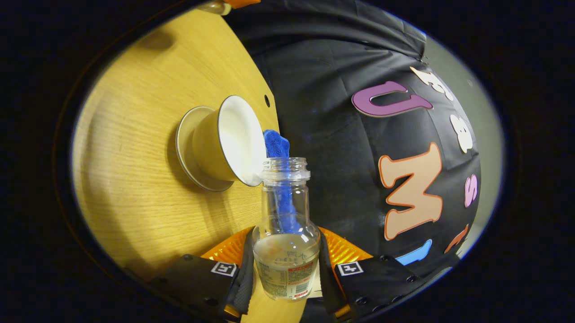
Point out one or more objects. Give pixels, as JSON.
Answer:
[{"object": "teacup", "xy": [224, 144]}, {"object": "clear glass water bottle", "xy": [286, 233]}]

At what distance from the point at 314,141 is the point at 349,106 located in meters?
0.233

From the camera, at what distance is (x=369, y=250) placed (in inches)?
16.93

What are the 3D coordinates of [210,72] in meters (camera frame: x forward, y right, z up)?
(0.201, -0.159, 0.216)

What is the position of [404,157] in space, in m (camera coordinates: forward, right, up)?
(0.442, 0.468, 0.034)

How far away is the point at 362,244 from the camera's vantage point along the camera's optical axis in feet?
1.467

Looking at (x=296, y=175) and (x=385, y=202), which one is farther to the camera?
(x=385, y=202)

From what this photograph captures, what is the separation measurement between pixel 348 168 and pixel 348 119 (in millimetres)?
232

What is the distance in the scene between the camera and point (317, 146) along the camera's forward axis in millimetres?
571

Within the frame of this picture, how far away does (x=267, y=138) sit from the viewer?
0.396 m

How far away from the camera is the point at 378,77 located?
0.501 metres

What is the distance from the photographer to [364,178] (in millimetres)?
495

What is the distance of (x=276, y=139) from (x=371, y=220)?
1.631 ft

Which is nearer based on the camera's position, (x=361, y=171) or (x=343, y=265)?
(x=343, y=265)

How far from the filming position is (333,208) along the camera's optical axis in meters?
0.517

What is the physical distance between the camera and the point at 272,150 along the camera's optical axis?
1.341 feet

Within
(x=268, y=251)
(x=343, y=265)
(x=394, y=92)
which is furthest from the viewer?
(x=394, y=92)

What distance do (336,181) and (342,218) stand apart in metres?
0.169
